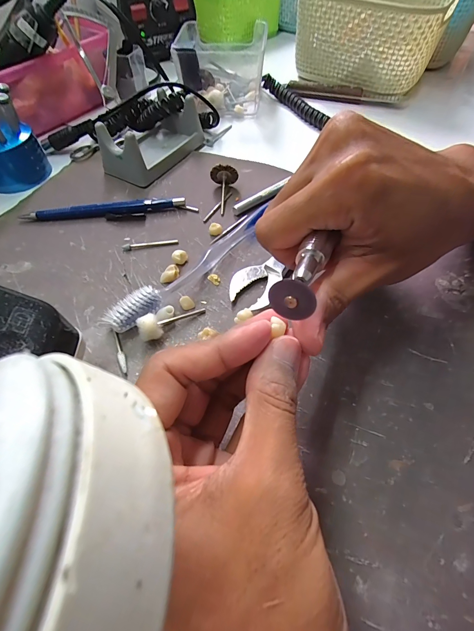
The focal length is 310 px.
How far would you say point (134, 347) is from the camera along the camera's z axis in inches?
7.55

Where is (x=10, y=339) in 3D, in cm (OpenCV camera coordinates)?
(-9.5, 1.0, 12.9)

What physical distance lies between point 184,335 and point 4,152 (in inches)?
9.35

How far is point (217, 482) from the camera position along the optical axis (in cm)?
9.6

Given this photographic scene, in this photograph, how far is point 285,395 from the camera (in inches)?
4.36

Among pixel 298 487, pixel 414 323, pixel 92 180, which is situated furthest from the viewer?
pixel 92 180

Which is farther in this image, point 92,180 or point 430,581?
point 92,180

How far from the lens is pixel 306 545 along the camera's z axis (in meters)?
0.084

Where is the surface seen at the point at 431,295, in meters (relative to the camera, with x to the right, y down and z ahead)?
(0.132, -0.013, 0.211)

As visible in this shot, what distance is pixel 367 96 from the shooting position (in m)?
0.370

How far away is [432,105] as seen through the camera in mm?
364

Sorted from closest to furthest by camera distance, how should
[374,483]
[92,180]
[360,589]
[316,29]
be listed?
[360,589] → [374,483] → [92,180] → [316,29]

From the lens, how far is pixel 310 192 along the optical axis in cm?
13.0

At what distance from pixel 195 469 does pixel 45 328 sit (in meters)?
0.094

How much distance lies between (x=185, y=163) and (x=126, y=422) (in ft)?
1.008

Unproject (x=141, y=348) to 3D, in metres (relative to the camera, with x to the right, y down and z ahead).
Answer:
(-0.059, 0.020, 0.192)

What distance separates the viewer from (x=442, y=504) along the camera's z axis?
144 millimetres

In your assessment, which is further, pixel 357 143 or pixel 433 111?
pixel 433 111

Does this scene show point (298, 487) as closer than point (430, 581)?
Yes

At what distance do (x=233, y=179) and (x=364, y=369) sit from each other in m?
0.195

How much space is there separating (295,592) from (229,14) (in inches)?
24.00

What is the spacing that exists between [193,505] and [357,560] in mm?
90

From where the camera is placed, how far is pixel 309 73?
1.296 ft
